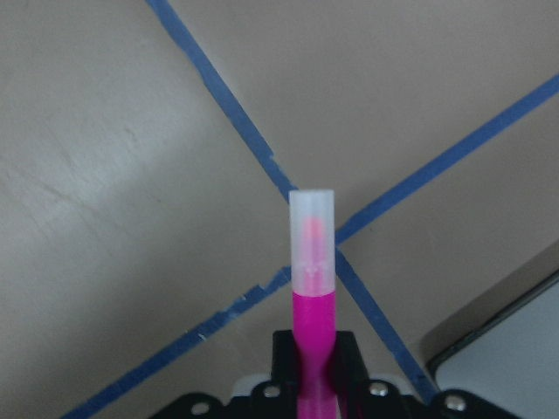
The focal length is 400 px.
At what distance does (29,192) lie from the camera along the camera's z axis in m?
0.23

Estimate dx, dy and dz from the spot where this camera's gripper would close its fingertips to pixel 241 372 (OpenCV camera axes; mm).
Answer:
(-37, 40, 85)

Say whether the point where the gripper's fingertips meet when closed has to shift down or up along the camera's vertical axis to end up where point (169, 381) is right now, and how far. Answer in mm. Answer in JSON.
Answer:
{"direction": "down", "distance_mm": 44}

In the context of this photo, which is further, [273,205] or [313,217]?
[273,205]

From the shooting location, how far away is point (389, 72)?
0.24 m

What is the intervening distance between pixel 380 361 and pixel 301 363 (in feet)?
0.40

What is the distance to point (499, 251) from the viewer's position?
25.3cm

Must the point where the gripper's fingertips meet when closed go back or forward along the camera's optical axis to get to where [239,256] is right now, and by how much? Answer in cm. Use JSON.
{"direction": "forward", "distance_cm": 7.9}

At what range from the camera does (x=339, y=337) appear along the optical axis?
150mm

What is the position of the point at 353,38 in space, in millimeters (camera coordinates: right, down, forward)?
(42, -100, 235)

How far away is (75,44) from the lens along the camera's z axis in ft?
0.73

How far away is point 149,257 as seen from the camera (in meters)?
0.23

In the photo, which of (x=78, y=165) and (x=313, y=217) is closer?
(x=313, y=217)

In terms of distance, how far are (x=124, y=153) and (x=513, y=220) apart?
238 mm

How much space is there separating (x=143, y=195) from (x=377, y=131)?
142mm

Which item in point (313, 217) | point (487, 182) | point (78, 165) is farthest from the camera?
point (487, 182)

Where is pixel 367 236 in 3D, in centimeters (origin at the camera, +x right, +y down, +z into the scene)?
(5.2, 1.5, 24.5)

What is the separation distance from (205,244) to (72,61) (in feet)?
0.41

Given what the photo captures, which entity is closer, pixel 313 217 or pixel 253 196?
pixel 313 217

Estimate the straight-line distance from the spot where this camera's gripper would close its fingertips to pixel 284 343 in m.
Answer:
0.02

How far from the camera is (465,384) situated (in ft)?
0.83

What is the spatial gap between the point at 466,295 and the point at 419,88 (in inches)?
5.15

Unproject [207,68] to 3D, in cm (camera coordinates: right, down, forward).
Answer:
(-4.2, -8.1, 23.0)

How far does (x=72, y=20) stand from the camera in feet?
0.73

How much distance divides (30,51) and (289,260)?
7.32 inches

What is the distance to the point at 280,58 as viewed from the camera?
0.23 m

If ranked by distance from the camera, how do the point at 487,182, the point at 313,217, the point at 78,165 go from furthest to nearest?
the point at 487,182, the point at 78,165, the point at 313,217
